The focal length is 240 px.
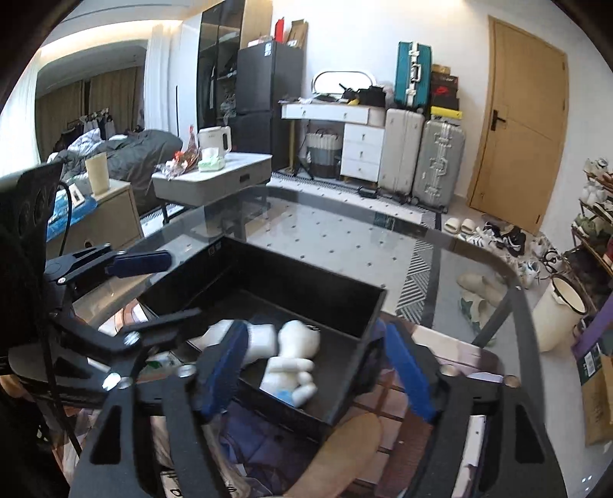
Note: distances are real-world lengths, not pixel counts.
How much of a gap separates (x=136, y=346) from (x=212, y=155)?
1.226m

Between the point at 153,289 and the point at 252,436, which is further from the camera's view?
the point at 153,289

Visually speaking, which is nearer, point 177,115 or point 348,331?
point 348,331

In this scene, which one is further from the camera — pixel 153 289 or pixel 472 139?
pixel 472 139

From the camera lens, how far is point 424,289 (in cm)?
32.3

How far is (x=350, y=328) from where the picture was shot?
8.40 inches

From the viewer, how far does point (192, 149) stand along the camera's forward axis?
1.129 meters

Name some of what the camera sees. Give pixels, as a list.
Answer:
- black open box (368, 307)

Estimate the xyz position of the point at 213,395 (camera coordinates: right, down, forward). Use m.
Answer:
(-0.034, 0.042, 0.063)

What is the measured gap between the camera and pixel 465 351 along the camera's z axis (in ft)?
0.708

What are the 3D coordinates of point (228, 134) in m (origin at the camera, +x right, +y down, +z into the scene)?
(-0.547, -0.796, 1.193)

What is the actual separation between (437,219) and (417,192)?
0.310 meters

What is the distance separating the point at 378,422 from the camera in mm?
159

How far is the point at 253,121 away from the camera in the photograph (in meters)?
2.019

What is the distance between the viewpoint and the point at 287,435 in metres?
0.147

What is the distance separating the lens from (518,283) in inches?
13.00

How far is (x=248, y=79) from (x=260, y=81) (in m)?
0.179

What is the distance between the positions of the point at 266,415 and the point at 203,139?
1.394 meters
